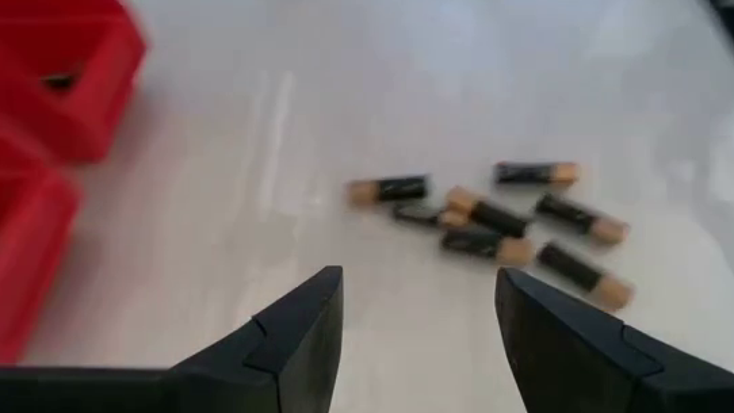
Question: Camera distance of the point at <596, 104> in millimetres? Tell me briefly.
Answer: That's 311 millimeters.

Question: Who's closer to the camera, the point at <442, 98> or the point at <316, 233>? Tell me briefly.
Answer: Pretty sure it's the point at <316, 233>.

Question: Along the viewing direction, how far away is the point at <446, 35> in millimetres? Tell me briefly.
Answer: I'd say 355 millimeters.

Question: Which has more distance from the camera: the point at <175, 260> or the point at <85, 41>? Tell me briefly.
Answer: The point at <85, 41> is farther.

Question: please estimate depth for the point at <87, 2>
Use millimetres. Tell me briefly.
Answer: Looks like 283 millimeters.

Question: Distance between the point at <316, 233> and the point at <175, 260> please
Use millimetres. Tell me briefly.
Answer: I'd say 81 millimeters.

